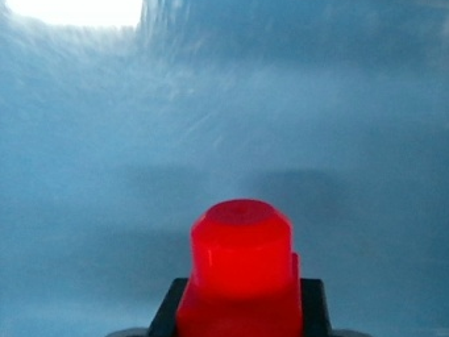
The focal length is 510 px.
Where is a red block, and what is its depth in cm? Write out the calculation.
Pixel: (240, 320)
Edge pixels: (177, 318), (300, 315)
Size in the image = √((300 - 177)² + (318 - 315)²) = 123 px
Real size ≈ 3.1 cm
Depth = focal length · real size / size in the image = 510 · 3.1 / 123 = 12.9 cm
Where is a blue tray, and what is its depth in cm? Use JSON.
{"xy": [99, 51], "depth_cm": 16.7}
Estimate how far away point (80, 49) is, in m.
0.17
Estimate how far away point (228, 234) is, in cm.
12.9
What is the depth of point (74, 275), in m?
0.19
